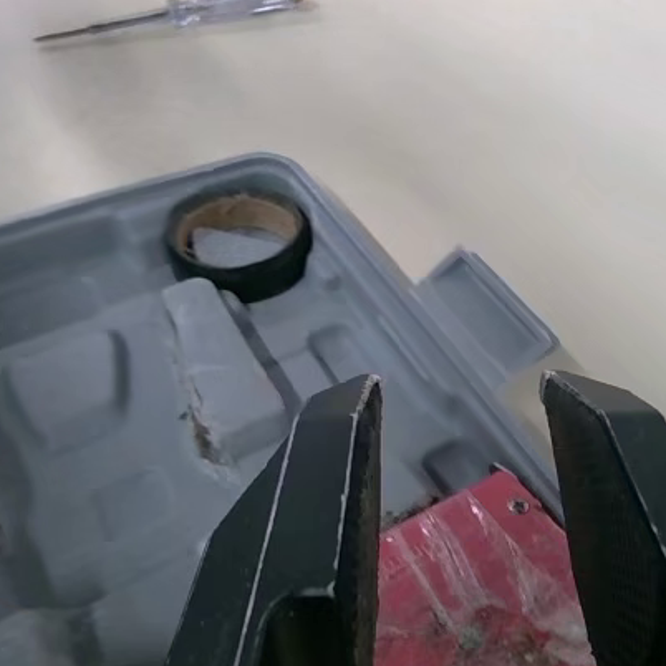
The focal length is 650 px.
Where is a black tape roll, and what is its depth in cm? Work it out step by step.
Position in the image: (260, 280)
Edges: (167, 244), (308, 250)
Size in the image = sqrt((308 - 167)^2 + (250 - 244)^2) = 141 px
True size: about 3.8 cm
Depth = focal length * true size / size in the image = 650 * 3.8 / 141 = 17.5 cm
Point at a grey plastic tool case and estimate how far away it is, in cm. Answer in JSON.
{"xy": [77, 405], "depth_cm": 15.1}
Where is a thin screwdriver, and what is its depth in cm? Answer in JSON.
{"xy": [227, 4], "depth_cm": 30.1}
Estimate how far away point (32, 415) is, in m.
0.149
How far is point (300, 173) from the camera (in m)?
0.197
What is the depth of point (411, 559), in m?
0.129
